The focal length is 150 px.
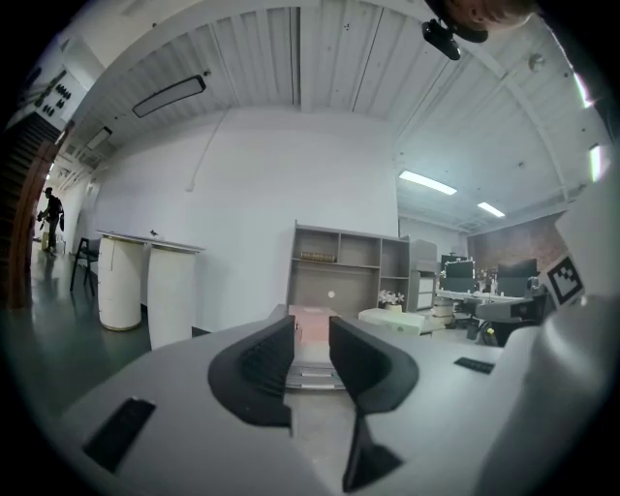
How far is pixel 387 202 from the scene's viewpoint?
1192 millimetres

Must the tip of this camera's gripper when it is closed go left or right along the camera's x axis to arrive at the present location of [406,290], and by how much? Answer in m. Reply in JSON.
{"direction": "right", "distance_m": 0.694}

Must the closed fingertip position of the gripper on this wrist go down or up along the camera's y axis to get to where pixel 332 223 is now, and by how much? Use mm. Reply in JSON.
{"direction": "up", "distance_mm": 243}

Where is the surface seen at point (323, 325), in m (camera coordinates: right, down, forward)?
(0.043, 0.307, 0.527)

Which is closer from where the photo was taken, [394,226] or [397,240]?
[397,240]

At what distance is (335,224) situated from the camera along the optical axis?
3.716ft

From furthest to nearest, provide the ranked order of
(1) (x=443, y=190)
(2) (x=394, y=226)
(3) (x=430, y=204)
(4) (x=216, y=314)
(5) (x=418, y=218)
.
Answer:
(5) (x=418, y=218) → (3) (x=430, y=204) → (1) (x=443, y=190) → (2) (x=394, y=226) → (4) (x=216, y=314)

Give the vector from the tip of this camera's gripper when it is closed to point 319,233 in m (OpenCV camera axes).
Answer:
(0.044, -0.150, 0.945)

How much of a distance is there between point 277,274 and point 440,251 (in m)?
4.856

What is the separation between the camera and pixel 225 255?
3.447 ft

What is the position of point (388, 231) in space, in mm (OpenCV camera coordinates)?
(652, -138, 1153)

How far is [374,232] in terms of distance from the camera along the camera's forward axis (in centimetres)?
114.2

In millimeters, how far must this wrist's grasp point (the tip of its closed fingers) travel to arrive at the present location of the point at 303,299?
979

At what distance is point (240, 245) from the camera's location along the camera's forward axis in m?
1.069

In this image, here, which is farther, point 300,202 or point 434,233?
point 434,233

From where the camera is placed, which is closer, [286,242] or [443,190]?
[286,242]

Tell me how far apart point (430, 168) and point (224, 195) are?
10.341ft

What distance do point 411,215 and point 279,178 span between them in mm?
3860

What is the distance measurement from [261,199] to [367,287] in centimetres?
110.2

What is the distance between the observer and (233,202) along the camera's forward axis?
43.85 inches

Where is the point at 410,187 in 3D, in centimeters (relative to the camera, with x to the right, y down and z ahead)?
(206.2, -126.0, 261.0)

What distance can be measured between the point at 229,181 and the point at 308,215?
0.789 metres

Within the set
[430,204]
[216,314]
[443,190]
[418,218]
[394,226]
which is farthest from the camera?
[418,218]

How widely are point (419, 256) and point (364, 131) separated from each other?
1.444m

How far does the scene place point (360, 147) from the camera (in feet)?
4.161

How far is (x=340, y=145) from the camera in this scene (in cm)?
125.4

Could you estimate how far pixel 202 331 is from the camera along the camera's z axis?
3.098 feet
